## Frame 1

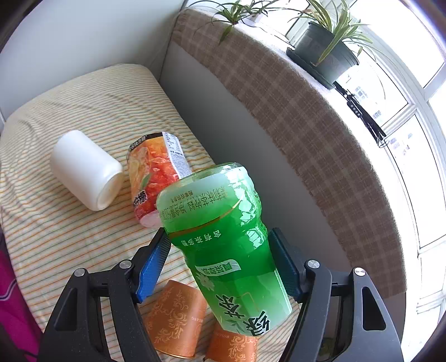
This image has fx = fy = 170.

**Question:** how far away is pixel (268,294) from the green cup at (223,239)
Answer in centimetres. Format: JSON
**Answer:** {"answer_cm": 5}

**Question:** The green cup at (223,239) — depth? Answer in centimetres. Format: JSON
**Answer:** {"answer_cm": 9}

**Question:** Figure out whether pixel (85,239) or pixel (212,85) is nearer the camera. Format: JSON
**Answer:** {"answer": "pixel (85,239)"}

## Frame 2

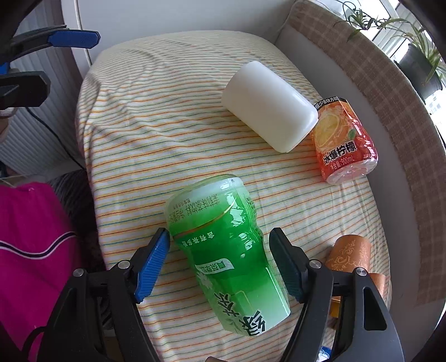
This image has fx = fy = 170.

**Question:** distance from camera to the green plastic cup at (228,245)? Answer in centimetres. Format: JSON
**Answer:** {"answer_cm": 10}

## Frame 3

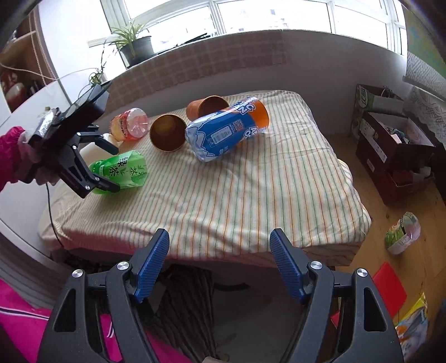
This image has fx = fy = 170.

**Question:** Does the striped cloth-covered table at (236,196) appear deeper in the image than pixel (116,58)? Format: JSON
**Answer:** {"answer": false}

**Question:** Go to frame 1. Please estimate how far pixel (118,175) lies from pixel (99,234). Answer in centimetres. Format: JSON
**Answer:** {"answer_cm": 10}

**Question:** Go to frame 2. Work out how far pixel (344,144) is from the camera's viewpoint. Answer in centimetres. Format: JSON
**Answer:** {"answer_cm": 15}

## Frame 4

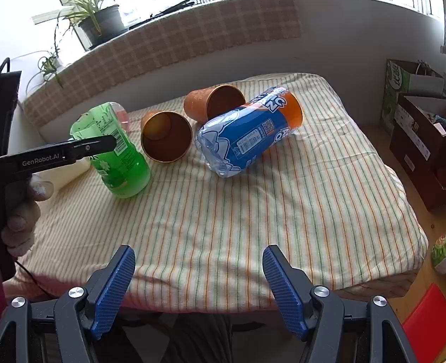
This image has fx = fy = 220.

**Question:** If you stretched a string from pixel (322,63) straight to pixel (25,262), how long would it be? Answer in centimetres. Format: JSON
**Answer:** {"answer_cm": 80}

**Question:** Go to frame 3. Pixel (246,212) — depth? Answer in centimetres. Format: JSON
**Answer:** {"answer_cm": 19}

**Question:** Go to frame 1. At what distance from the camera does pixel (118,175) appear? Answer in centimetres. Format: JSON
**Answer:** {"answer_cm": 20}

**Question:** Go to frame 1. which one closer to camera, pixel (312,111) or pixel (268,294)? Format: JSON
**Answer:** {"answer": "pixel (268,294)"}

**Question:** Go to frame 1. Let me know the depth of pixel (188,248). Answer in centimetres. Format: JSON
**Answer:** {"answer_cm": 10}

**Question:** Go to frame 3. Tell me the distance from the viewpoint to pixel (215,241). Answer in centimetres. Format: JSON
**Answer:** {"answer_cm": 18}

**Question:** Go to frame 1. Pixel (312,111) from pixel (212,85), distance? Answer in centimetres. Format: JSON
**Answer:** {"answer_cm": 27}

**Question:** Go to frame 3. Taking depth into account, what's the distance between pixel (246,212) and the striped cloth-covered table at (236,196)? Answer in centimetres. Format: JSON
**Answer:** {"answer_cm": 3}

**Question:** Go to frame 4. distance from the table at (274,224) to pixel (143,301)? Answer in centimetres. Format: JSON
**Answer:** {"answer_cm": 15}

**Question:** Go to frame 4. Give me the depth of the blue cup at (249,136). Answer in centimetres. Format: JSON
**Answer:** {"answer_cm": 22}

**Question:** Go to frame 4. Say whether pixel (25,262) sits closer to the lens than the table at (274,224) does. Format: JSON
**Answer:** {"answer": false}

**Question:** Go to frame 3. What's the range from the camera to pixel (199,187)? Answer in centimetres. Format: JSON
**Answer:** {"answer_cm": 24}

